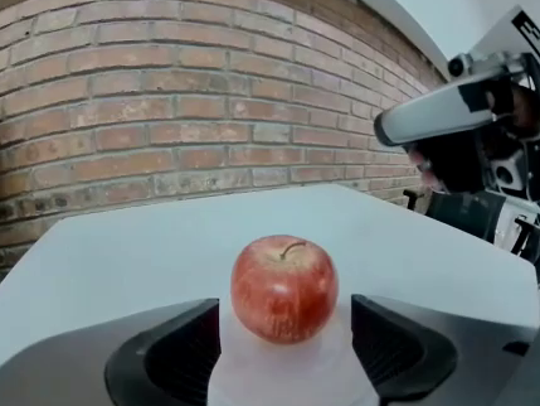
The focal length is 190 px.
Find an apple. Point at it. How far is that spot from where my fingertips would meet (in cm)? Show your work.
Where the fingertips would meet: pixel (305, 300), depth ≈ 11.0 cm
Apple: pixel (283, 289), depth ≈ 9.6 cm
Ahead = object depth - fingertip depth = 9.6 - 11.0 = -1.4 cm
Right of the fingertips ≈ -1.2 cm
Down from the fingertips ≈ -1.3 cm
Straight-line distance = √(ahead² + right² + down²) = √((-1.4)² + (-1.2)² + (-1.3)²) = 2.3 cm
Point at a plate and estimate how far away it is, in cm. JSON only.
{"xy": [292, 385], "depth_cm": 10.3}
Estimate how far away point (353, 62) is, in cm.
51.9
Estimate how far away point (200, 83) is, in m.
0.340
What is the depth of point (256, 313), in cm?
9.5
